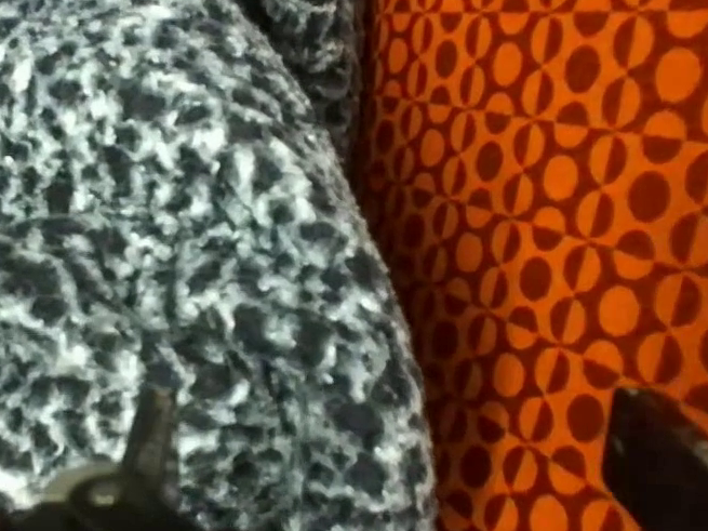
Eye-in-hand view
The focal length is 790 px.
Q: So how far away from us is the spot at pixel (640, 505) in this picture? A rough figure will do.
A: Roughly 15 cm.
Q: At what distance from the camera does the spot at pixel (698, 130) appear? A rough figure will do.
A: Roughly 20 cm.
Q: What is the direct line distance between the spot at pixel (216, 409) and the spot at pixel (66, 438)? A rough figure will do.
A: Roughly 4 cm.
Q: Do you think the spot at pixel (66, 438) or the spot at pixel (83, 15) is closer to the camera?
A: The spot at pixel (66, 438).
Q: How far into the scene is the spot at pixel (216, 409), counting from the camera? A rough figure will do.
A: Roughly 18 cm.
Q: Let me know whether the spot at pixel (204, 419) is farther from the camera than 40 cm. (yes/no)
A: No.
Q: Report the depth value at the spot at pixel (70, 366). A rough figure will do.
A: Roughly 18 cm.
